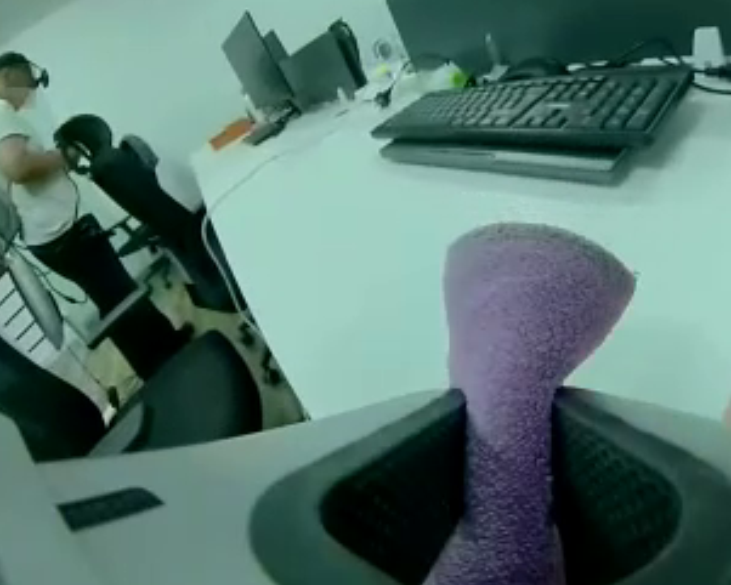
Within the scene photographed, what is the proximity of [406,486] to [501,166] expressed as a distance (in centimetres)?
31.0

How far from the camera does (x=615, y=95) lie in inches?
9.31

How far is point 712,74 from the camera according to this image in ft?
0.771

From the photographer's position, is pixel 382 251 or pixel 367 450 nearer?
pixel 367 450

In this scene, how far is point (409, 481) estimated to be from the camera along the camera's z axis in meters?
0.081

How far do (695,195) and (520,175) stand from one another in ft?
0.535

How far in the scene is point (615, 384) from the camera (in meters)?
0.143

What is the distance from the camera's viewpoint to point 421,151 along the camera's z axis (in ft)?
1.403

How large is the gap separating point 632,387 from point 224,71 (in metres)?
4.003

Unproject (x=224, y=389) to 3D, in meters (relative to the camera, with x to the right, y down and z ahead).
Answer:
(-0.315, 0.216, 0.869)

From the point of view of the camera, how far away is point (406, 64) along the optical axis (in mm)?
802

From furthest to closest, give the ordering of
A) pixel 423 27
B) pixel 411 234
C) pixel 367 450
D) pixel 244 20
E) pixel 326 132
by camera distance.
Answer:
pixel 244 20 > pixel 326 132 > pixel 423 27 > pixel 411 234 > pixel 367 450

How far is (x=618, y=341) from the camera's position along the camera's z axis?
6.12 inches

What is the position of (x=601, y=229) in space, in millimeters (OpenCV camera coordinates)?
(156, -38, 209)

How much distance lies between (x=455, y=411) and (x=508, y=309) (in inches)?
1.19

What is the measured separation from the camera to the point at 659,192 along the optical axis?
7.77 inches

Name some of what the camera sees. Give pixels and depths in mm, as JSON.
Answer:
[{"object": "purple cloth", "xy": [513, 440], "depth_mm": 87}]

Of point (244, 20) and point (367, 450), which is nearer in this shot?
point (367, 450)
